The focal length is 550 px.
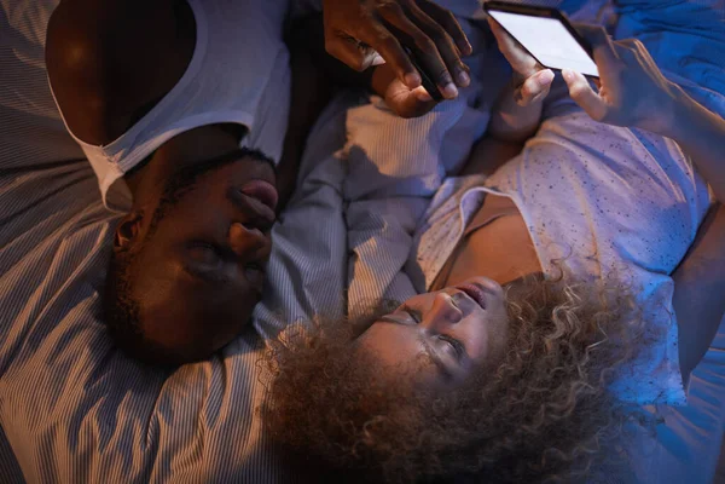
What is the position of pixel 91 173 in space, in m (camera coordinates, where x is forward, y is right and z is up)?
(1.25, -0.62, 0.16)

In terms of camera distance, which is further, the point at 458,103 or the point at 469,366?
the point at 458,103

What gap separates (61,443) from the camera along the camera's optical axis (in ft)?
3.00

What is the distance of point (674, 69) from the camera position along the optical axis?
1.09 metres

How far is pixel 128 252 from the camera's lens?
0.98 meters

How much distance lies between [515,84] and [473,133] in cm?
24

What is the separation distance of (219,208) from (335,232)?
29 cm

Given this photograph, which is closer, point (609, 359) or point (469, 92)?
point (609, 359)

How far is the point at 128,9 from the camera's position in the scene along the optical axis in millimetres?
1051

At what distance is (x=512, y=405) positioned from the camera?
2.70 ft

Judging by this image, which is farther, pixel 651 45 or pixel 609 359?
pixel 651 45

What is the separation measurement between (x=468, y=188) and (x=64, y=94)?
83cm

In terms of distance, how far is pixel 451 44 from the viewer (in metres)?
0.86

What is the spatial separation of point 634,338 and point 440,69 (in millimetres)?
555

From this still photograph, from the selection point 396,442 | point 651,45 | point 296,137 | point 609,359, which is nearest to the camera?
point 396,442

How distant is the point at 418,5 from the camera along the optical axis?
917 millimetres

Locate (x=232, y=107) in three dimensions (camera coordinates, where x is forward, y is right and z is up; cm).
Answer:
(114, -27, 28)

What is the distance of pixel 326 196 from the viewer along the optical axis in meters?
1.23

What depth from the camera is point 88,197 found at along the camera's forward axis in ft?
4.07

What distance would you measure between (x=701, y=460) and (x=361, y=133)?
0.97 m

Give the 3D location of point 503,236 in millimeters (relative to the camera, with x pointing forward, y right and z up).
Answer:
(1085, 277, 11)

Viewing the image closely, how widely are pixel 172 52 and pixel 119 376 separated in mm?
633

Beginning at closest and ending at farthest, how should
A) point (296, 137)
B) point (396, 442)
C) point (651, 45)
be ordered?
point (396, 442) → point (651, 45) → point (296, 137)
